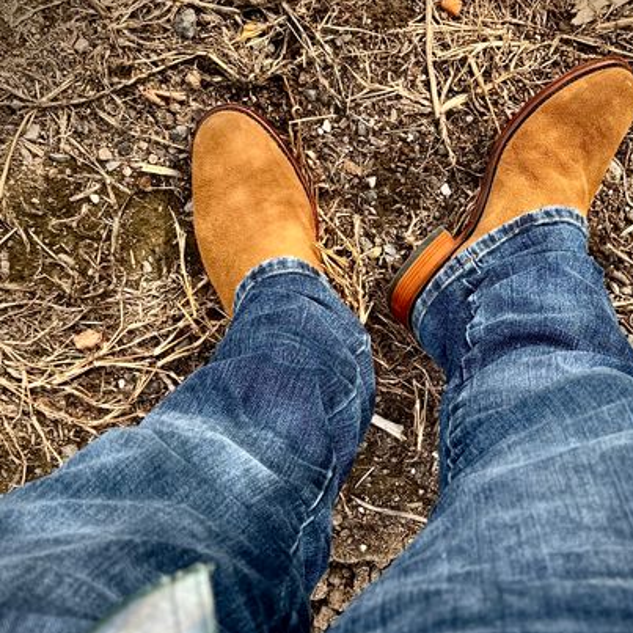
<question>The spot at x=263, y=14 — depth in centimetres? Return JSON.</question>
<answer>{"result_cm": 96.4}</answer>
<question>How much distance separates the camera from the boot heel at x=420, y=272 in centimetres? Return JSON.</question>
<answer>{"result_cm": 95.5}</answer>
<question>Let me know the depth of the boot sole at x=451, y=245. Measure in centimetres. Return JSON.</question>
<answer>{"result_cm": 96.4}</answer>
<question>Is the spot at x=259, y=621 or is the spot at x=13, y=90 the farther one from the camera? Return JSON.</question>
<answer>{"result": "spot at x=13, y=90"}</answer>
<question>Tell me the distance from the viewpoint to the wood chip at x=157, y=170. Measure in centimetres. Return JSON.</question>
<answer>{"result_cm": 97.5}</answer>
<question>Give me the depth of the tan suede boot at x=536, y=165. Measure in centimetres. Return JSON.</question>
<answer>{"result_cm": 97.7}</answer>
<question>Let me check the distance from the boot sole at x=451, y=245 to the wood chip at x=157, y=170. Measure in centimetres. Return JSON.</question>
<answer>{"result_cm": 26.7}</answer>
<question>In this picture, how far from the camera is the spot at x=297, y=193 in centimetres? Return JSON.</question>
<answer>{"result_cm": 98.0}</answer>
